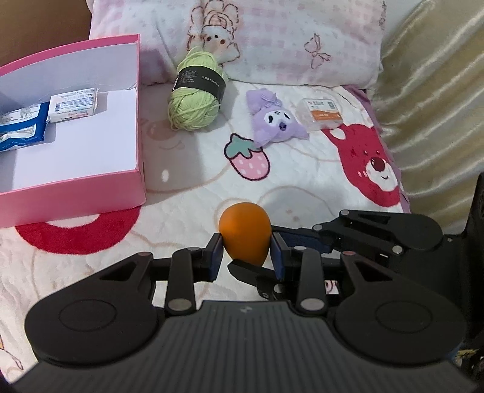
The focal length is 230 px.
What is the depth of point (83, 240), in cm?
21.9
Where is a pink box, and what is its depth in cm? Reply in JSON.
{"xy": [132, 193], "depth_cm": 21.2}
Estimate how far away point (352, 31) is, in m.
0.365
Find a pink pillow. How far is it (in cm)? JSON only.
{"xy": [272, 39], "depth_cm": 34.2}
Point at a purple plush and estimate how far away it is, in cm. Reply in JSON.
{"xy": [277, 120], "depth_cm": 34.4}
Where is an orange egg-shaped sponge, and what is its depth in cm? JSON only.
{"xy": [245, 232], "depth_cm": 14.9}
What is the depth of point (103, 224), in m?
0.237
